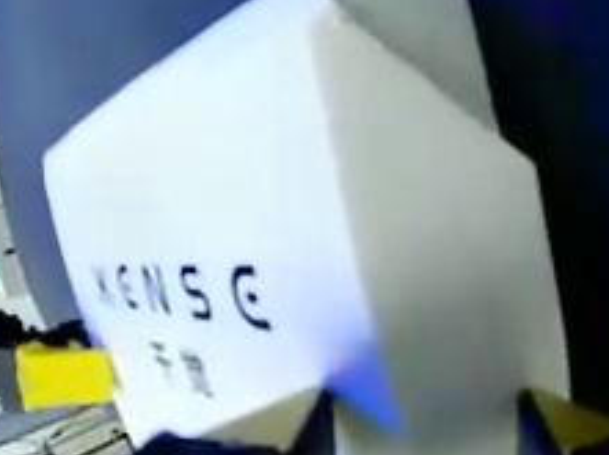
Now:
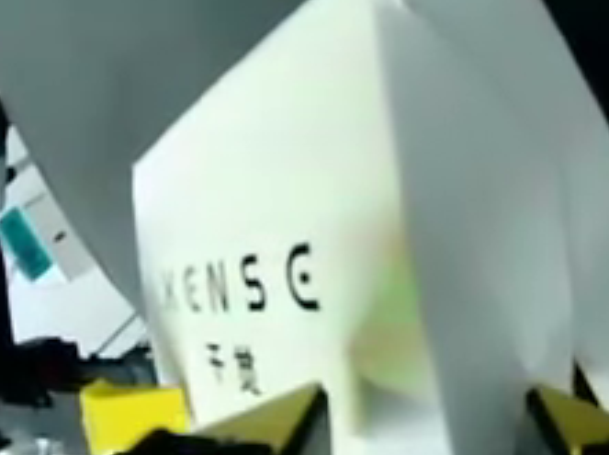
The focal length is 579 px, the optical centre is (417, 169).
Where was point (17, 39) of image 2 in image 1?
[12, 28]
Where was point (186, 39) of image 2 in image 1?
[143, 51]
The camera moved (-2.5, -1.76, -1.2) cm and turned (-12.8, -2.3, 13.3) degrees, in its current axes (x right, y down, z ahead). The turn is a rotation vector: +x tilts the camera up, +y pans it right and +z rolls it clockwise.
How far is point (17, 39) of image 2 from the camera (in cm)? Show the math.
In image 1: (12, 28)
Lens distortion: too large to triangulate
Depth ≈ 42.7 cm
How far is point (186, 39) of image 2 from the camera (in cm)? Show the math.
In image 1: (143, 51)
Lens distortion: too large to triangulate
Depth ≈ 23.4 cm
